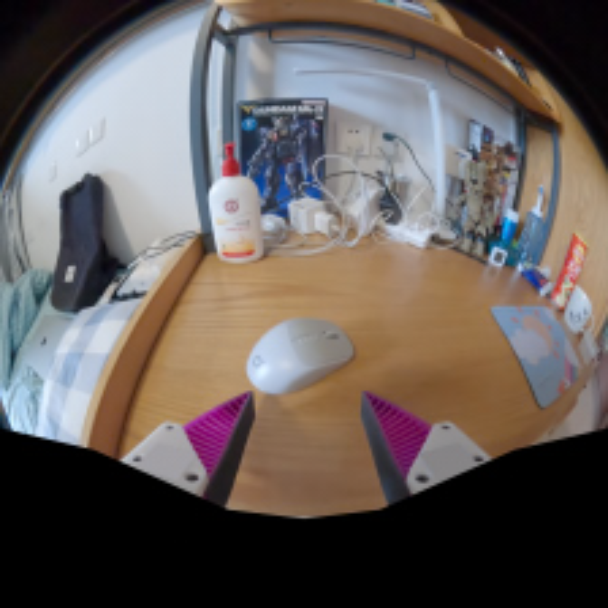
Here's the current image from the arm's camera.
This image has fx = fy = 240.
> From the spot at pixel x=487, y=362, how far is the spot at pixel x=484, y=378 in inches? Roughly is fine. Answer in a sentence.
The spot at pixel x=487, y=362 and the spot at pixel x=484, y=378 sit about 1 in from each other.
> What's the z-distance of the spot at pixel x=120, y=207 from the camera in inches? Roughly is fine. Answer in a sentence.
The spot at pixel x=120, y=207 sits 21 in from the camera.
> Checking: how far is the spot at pixel x=251, y=294 from my camera right now in inches? Roughly is fine. Answer in a sentence.
The spot at pixel x=251, y=294 has a depth from the camera of 13 in.
> If I'm looking through this camera, how far away is the spot at pixel x=487, y=362 in inches? Roughly is fine. Answer in a sentence.
Seen from the camera, the spot at pixel x=487, y=362 lies at a depth of 9 in.
> Depth comparison between the spot at pixel x=164, y=394 and the spot at pixel x=150, y=316: which is farther? Answer in a sentence.
Between the spot at pixel x=164, y=394 and the spot at pixel x=150, y=316, the one lying at greater depth is the spot at pixel x=150, y=316.
> Does the spot at pixel x=484, y=378 or the spot at pixel x=294, y=115 sit farther from the camera? Answer in a sentence.
From the camera's viewpoint, the farther of the spot at pixel x=484, y=378 and the spot at pixel x=294, y=115 is the spot at pixel x=294, y=115.
> What is the Euclidean distance between the spot at pixel x=120, y=207 and the spot at pixel x=164, y=394 in inches? Roughly is fine. Answer in a sentence.
Going straight from the spot at pixel x=120, y=207 to the spot at pixel x=164, y=394 covers 27 in.
